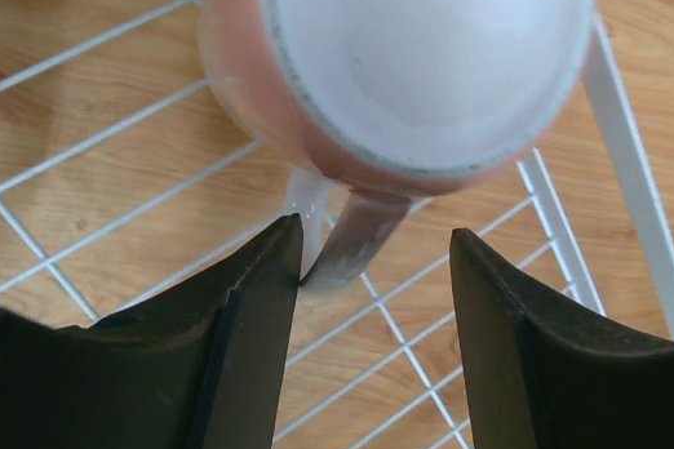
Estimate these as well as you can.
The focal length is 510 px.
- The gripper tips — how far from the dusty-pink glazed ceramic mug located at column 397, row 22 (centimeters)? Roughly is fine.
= 7
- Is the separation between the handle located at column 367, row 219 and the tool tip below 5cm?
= yes
